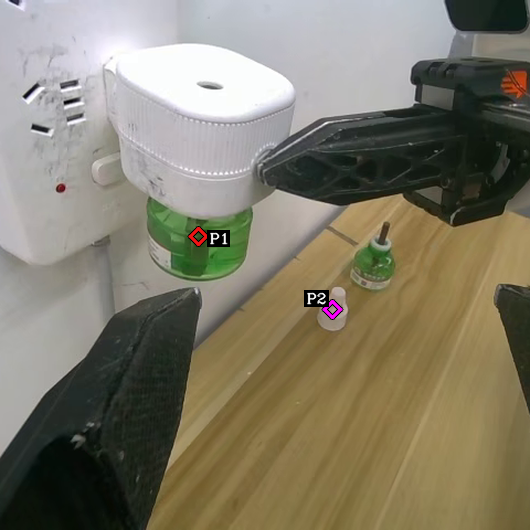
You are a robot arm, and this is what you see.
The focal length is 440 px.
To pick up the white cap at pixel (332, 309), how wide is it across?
Somewhere near 2.6 centimeters.
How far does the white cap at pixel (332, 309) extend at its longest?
4.2 centimeters, roughly.
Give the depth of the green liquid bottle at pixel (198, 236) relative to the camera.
The camera is 16.9 centimeters from the green liquid bottle at pixel (198, 236).
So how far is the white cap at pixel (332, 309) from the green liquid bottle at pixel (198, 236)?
Approximately 24.6 centimeters.
